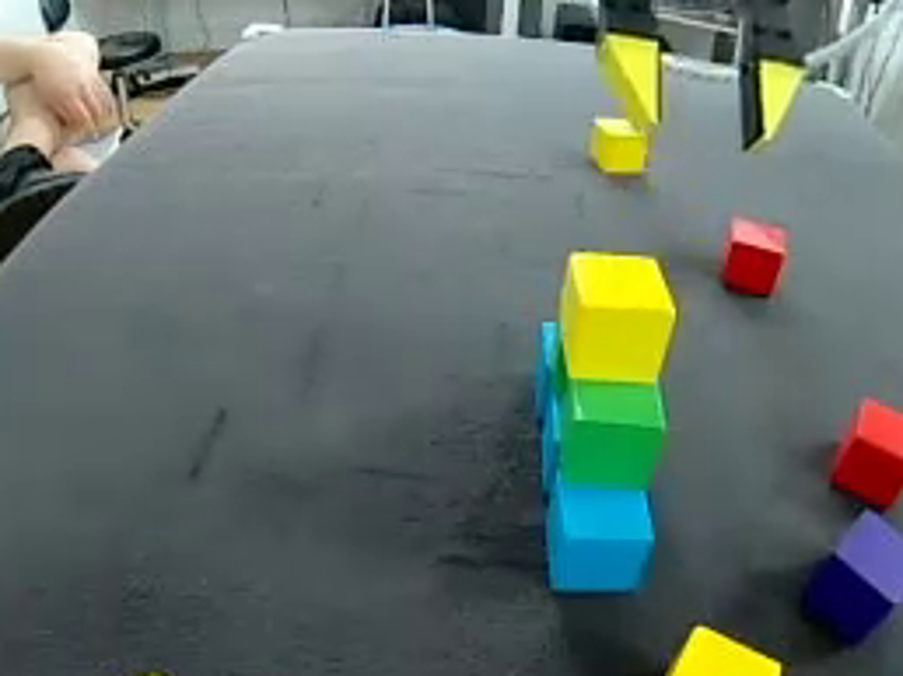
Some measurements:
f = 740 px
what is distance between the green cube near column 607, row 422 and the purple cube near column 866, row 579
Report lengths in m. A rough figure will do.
0.11

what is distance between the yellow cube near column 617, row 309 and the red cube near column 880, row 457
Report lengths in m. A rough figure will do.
0.14

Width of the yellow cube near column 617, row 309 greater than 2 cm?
yes

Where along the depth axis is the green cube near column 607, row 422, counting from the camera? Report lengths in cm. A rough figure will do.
22

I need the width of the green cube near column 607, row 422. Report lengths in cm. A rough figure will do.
3

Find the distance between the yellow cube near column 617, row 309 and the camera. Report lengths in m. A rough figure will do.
0.22

